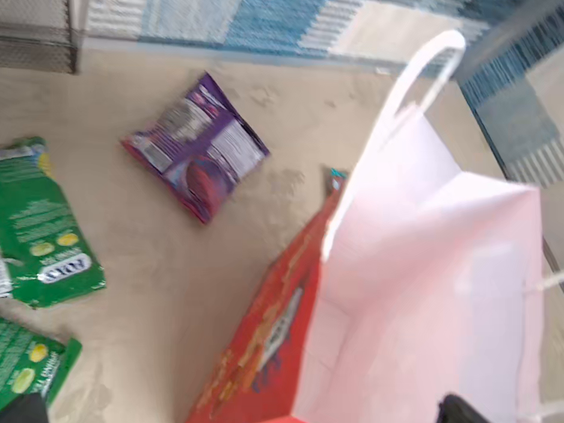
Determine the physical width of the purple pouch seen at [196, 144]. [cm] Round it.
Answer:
~12 centimetres
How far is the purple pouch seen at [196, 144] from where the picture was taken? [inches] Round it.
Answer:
~19 inches
